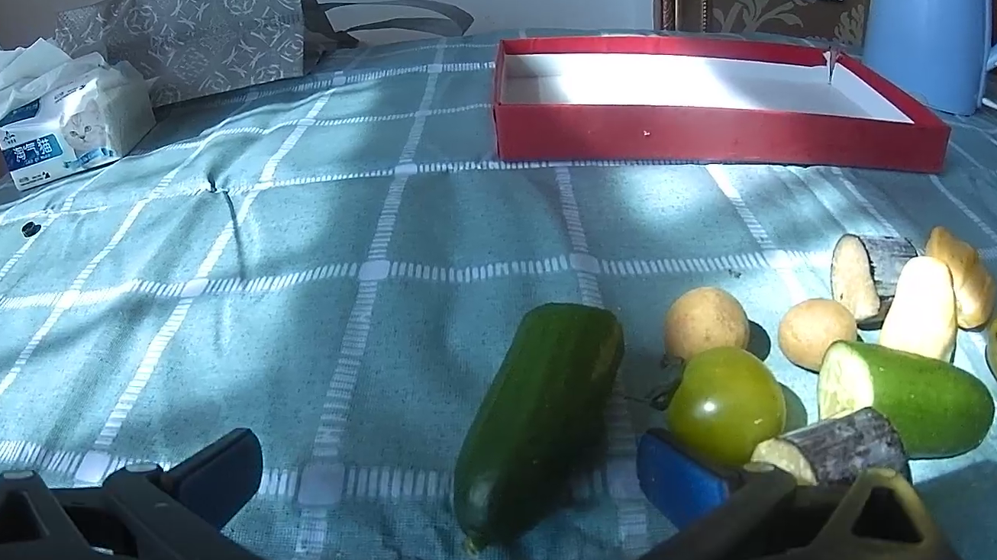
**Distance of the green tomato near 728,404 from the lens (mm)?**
The distance from the camera to the green tomato near 728,404 is 135 millimeters.

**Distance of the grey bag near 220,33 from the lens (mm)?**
The distance from the camera to the grey bag near 220,33 is 488 millimeters.

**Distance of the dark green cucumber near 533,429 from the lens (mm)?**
The distance from the camera to the dark green cucumber near 533,429 is 135 millimeters.

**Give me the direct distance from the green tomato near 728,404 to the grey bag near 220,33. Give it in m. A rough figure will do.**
Measured point to point, the green tomato near 728,404 and the grey bag near 220,33 are 0.55 meters apart.

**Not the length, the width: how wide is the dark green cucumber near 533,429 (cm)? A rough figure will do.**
The dark green cucumber near 533,429 is roughly 3 centimeters across.

